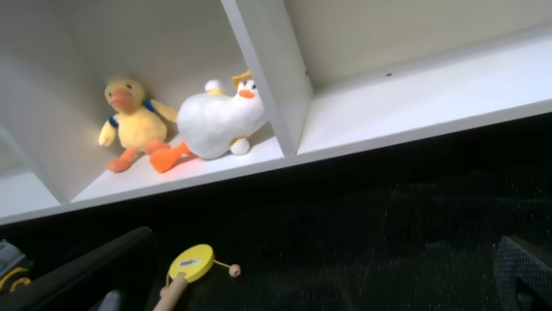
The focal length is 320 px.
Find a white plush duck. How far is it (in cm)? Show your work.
Position in the image: (220, 118)
Opposite edges: (197, 94), (212, 157)
Apparent size = √((212 - 197)² + (157 - 94)²) = 65 px
True size ≈ 7.4 cm
Depth = focal length · true size / apparent size = 320 · 7.4 / 65 = 36.4 cm
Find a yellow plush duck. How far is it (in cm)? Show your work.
Position in the image: (139, 124)
Opposite edges: (106, 122), (166, 130)
Apparent size = √((166 - 106)² + (130 - 122)²) = 61 px
True size ≈ 8.6 cm
Depth = focal length · true size / apparent size = 320 · 8.6 / 61 = 45.1 cm
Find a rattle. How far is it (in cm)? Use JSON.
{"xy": [192, 262], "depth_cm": 35.1}
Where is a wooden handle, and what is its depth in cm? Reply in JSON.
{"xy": [173, 293], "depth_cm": 31.4}
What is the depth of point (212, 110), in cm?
34.4
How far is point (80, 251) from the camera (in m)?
0.46
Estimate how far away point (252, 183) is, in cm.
47.2
